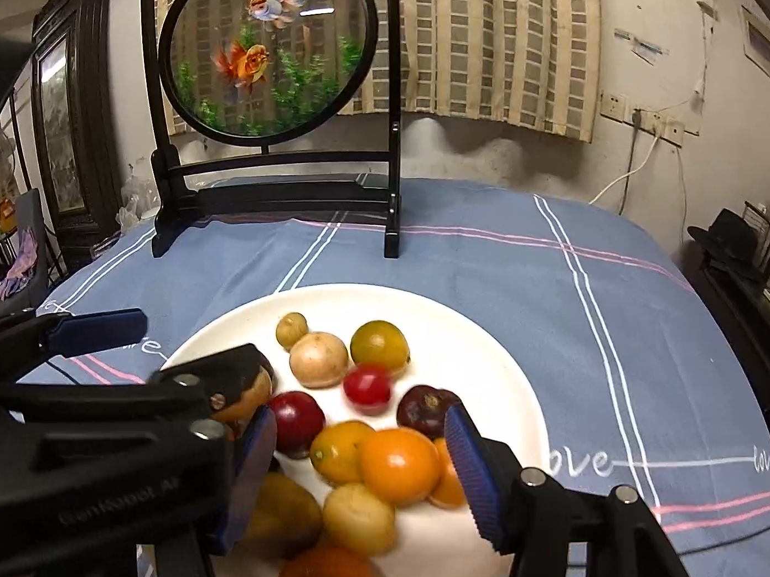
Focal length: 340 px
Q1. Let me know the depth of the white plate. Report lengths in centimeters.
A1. 13.4

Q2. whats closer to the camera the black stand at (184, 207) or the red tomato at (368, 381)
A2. red tomato

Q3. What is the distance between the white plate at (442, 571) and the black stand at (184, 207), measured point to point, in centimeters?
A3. 54.8

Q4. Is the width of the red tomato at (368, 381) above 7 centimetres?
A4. No

